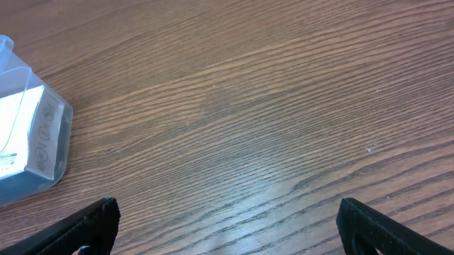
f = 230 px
I need to center on the container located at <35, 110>. Shift left or right?
A. right B. left
Answer:
B.
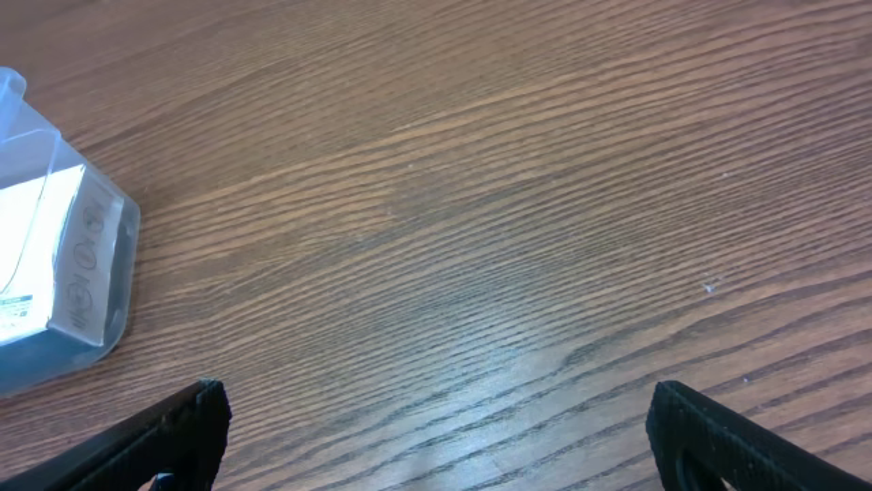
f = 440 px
I need to center on the container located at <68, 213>. Shift left or right?
A. right B. left
Answer:
B.
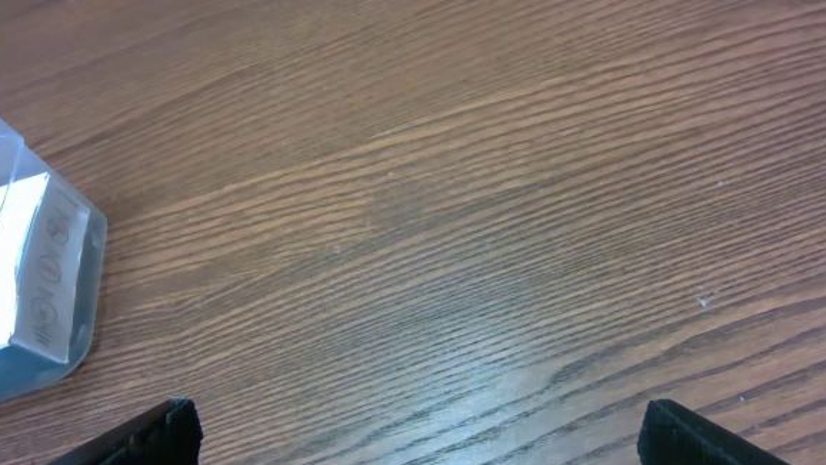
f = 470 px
I need to center on the container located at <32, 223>. Shift left or right?
A. right B. left
Answer:
B.
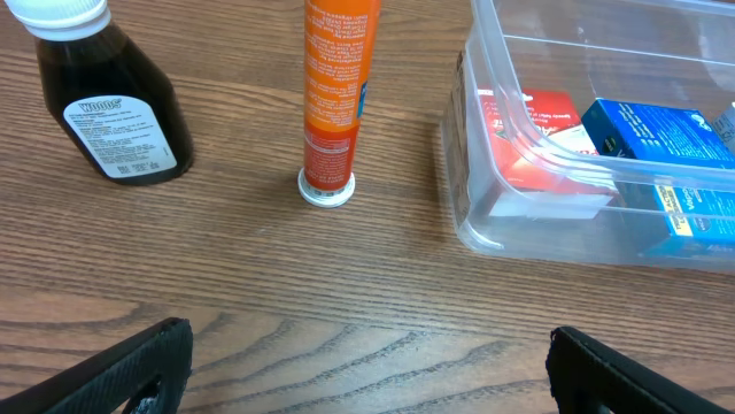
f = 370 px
I need to center on the container located at <628, 51>. Shift left or right?
A. left B. right
Answer:
B.
